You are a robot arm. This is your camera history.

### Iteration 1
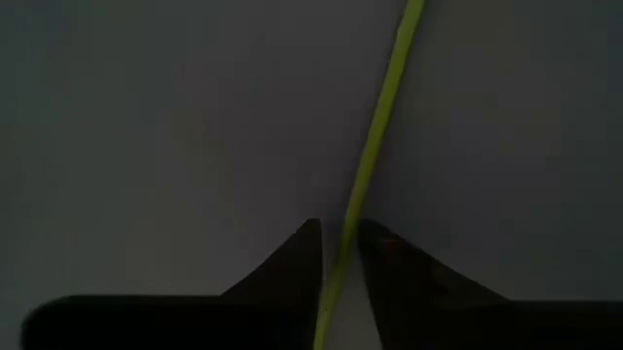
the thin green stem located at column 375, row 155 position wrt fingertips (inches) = right by 0.3, up by 1.1 and back by 0.2

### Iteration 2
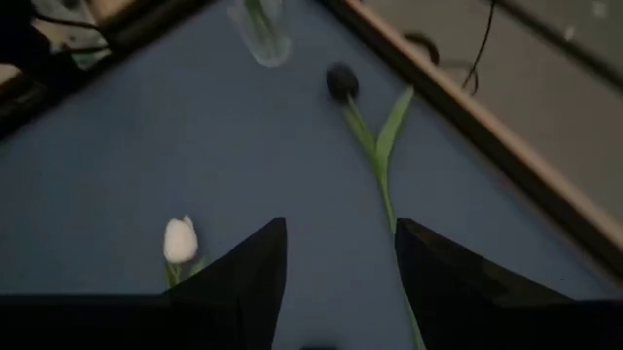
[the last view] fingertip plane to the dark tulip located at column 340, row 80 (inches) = 11.1
